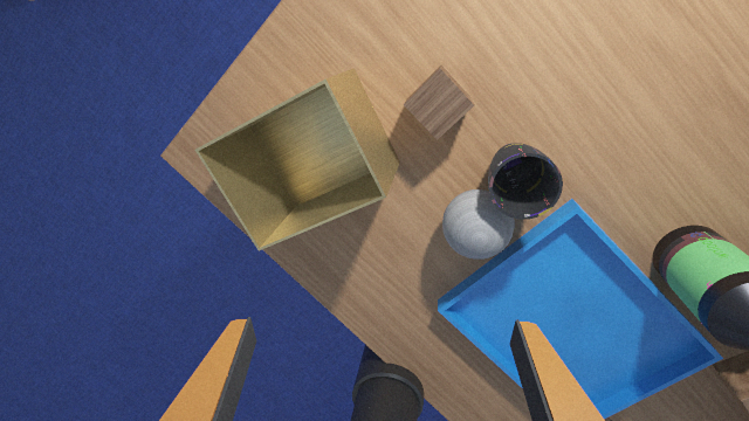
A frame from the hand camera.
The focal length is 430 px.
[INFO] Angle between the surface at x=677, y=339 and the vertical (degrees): 90°
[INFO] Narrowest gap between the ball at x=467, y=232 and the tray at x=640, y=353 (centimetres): 2.1 cm
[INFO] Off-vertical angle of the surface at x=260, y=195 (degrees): 0°
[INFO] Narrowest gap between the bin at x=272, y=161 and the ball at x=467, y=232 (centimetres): 6.0 cm
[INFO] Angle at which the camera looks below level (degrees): 66°
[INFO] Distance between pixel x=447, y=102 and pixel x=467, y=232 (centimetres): 11.4 cm
